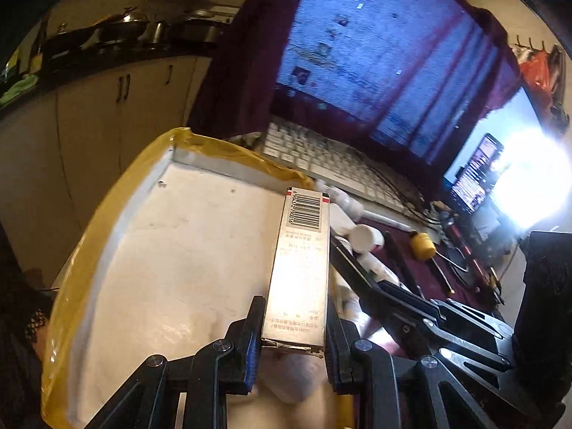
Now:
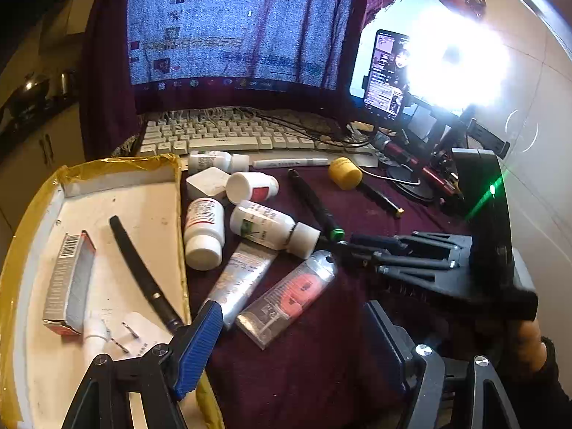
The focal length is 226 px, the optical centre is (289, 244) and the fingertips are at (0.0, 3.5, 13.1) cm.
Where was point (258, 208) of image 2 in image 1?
[381, 263]
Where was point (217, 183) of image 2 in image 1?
[342, 223]
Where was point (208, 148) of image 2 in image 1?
[328, 180]
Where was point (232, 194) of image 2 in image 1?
[356, 242]
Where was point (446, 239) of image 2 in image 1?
[486, 321]
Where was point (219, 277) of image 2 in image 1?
[347, 312]
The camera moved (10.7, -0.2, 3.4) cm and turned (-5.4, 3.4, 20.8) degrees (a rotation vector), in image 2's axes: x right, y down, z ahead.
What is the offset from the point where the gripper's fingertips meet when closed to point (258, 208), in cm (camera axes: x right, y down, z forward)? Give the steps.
Same point in image 1: (381, 263)
Lens distortion: small
With the camera's turn undone = (381, 263) rotated by (5.4, -3.4, -20.8) degrees = (363, 211)
Disparity in x = 363 - 258 = 105 px
Pixels from centre = 363 - 289 = 74 px
Depth = (focal length * move right - pixels from centre * move ahead) / disparity = (226 * 10.7 - 74 * 3.4) / 105 = (2418.2 - 251.6) / 105 = 2166.6 / 105 = 20.6 cm
Right of the camera = (x - centre x) * depth / focal length = (258 - 289) * 20.6 / 226 = -2.8 cm
Down from the camera = (y - centre y) * depth / focal length = (208 - 244) * 20.6 / 226 = -3.3 cm
Offset = (right, down, depth) - fingertips = (-2.8, -3.3, 20.6) - (0.0, 3.5, 13.1) = (-2.8, -6.8, 7.5) cm
Between the fingers? no
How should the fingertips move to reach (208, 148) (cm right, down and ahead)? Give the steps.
Same point in image 1: (328, 180)
Lens distortion: too large to triangulate
Depth ~ 28.9 cm
Right of the camera ~ -11.6 cm
Down from the camera ~ -13.8 cm
Offset = (right, down, depth) - fingertips = (-11.6, -13.8, 28.9) - (0.0, 3.5, 13.1) = (-11.6, -17.3, 15.8) cm
Between the fingers? no
